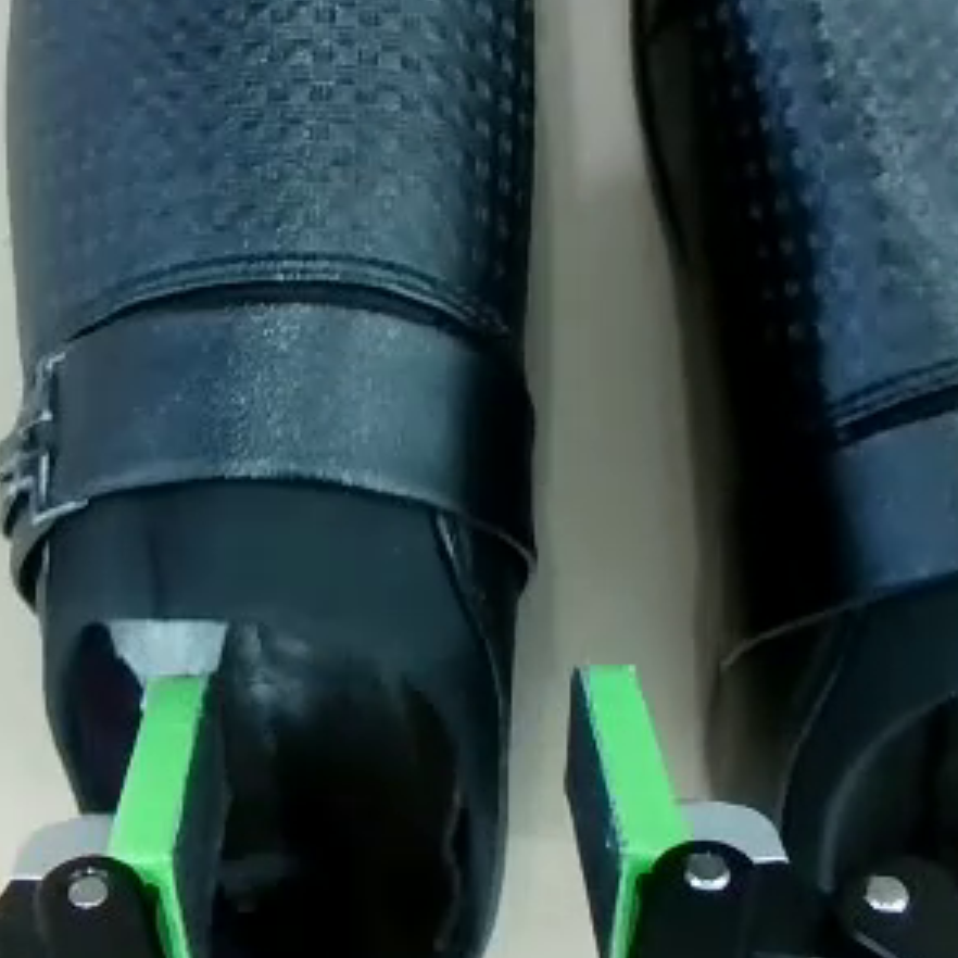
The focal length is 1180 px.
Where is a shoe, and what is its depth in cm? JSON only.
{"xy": [268, 451], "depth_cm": 13.3}
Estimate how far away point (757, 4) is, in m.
0.161
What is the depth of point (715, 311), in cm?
18.2
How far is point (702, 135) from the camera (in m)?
0.176
